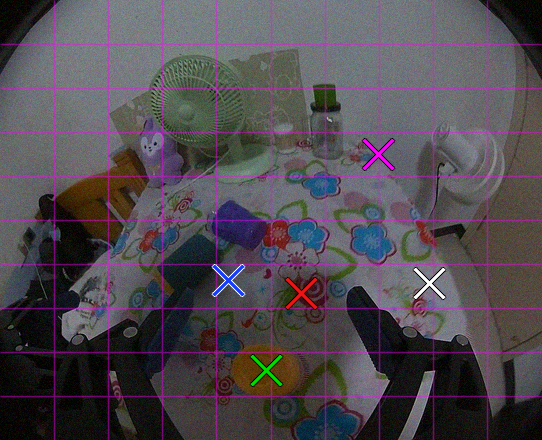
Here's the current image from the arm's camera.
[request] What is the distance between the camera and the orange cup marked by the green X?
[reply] 15.6 cm
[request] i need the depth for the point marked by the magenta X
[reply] 62.3 cm
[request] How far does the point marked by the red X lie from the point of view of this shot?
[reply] 28.8 cm
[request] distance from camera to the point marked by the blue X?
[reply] 32.5 cm
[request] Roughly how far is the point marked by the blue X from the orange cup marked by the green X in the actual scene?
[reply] 18.6 cm
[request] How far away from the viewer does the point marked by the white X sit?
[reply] 24.5 cm
